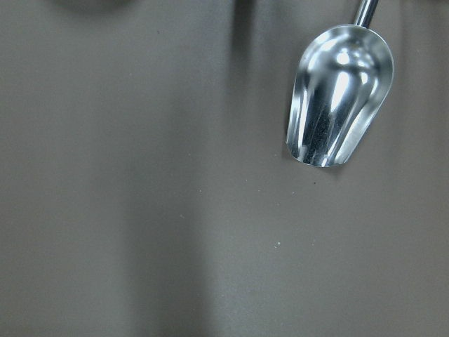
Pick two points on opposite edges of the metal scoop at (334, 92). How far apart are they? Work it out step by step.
Physical size ≈ 14.9 cm
Opposite edges: (298, 159), (369, 29)
Size in pixels = √((369 - 298)² + (159 - 29)²) = 148 px
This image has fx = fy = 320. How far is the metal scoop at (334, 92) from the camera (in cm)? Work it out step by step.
Distance = focal length · physical size / size in pixels = 320 · 14.9 / 148 = 32.2 cm
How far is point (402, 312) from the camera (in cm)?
36.9
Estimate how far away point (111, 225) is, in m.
0.374
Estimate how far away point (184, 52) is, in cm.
37.6
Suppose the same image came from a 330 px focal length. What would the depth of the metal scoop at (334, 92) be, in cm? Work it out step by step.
Distance = focal length · physical size / size in pixels = 330 · 14.9 / 148 = 33.2 cm
